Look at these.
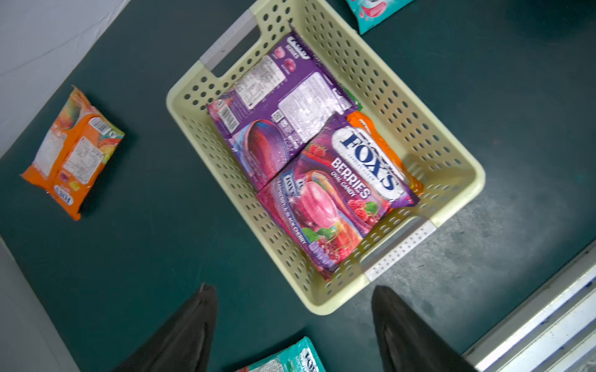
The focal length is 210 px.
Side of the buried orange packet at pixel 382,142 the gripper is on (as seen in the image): left
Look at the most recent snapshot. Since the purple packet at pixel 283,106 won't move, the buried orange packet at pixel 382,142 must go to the left in the image to meet it.
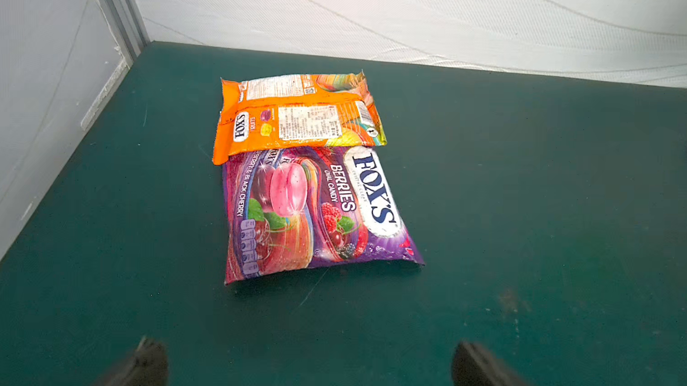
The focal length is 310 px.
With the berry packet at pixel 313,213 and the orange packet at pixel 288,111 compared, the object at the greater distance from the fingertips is the orange packet.
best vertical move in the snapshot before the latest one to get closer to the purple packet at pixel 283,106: up
